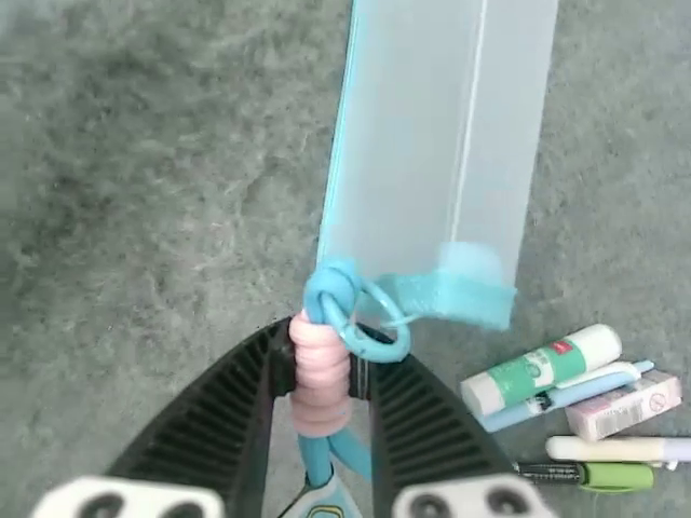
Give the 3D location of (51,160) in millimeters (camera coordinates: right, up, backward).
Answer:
(-130, 42, -208)

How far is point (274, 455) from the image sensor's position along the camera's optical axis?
22.5 centimetres

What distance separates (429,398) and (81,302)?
0.565ft

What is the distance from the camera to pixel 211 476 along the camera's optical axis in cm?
8.0

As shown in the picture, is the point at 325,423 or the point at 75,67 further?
the point at 75,67

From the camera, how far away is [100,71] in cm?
21.3

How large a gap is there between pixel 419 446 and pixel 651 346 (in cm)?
23.6

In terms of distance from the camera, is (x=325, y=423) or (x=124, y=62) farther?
(x=124, y=62)

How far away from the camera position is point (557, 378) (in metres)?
0.24

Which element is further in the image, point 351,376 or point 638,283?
point 638,283

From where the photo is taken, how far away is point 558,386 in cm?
24.3

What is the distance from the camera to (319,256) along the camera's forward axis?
22.9cm

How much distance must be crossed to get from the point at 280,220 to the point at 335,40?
0.09m

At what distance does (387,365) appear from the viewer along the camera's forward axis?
112 mm

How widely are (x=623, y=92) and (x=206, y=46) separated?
0.722 feet

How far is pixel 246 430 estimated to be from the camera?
0.09 meters

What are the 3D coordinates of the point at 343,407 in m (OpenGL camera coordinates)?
(-0.003, -0.038, -0.125)

